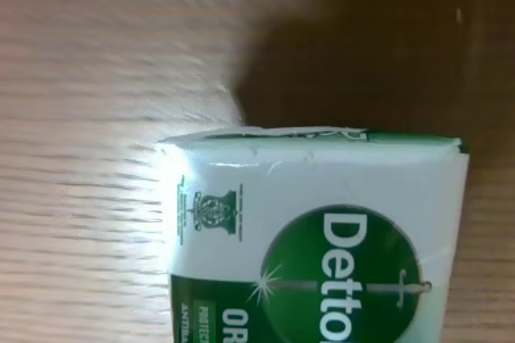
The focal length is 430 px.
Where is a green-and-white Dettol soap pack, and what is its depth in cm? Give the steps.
Position in the image: (313, 223)
Edges: (171, 297), (445, 297)
Apparent span = 445 - 171 = 274 px
Physical span ≈ 4.6 cm
Depth = focal length × physical span / apparent span = 430 × 4.6 / 274 = 7.2 cm
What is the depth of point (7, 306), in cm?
14.9
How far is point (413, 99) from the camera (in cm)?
10.2
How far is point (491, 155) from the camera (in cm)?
10.7
